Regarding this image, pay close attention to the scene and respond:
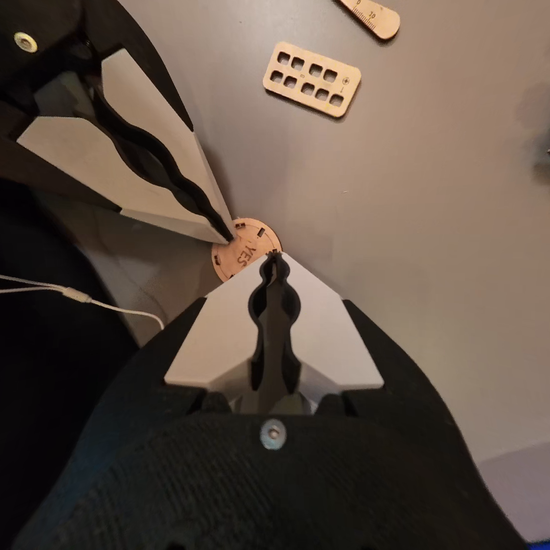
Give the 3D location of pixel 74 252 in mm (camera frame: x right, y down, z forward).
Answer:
(-176, -20, 202)

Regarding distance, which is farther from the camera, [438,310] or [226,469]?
[438,310]

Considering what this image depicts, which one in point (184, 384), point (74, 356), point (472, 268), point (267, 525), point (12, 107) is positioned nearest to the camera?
point (267, 525)

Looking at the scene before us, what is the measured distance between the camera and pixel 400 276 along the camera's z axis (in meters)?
0.145

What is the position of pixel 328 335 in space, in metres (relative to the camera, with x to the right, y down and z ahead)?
(0.018, 0.021, 0.078)

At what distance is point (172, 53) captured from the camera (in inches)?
5.99

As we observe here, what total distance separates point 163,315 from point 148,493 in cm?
16.7

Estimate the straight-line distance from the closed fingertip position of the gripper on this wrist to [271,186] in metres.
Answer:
0.045

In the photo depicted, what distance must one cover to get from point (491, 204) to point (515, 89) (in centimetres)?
5.6

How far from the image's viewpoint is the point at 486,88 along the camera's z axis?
11.8 centimetres

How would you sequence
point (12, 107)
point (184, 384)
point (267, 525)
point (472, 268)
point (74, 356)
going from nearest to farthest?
1. point (267, 525)
2. point (184, 384)
3. point (12, 107)
4. point (472, 268)
5. point (74, 356)

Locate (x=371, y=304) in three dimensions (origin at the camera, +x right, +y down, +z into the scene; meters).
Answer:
(0.063, 0.020, 0.152)

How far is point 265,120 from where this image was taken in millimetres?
147

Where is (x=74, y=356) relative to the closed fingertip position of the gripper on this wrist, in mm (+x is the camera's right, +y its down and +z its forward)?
(-156, 78, 26)

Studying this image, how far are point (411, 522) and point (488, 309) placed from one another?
14.3cm

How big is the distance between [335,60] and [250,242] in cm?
11.5

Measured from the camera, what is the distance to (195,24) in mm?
146

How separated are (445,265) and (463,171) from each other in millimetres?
52

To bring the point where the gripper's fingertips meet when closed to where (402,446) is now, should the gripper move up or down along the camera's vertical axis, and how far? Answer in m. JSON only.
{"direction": "down", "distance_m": 0.050}

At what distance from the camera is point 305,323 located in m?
0.083

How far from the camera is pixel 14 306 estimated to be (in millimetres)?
164

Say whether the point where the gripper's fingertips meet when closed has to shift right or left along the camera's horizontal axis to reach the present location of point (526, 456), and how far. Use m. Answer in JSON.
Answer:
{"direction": "right", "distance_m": 0.159}

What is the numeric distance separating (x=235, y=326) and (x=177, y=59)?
183mm

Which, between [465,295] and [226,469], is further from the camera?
[465,295]

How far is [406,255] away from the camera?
142mm

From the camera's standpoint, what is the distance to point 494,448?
149 mm
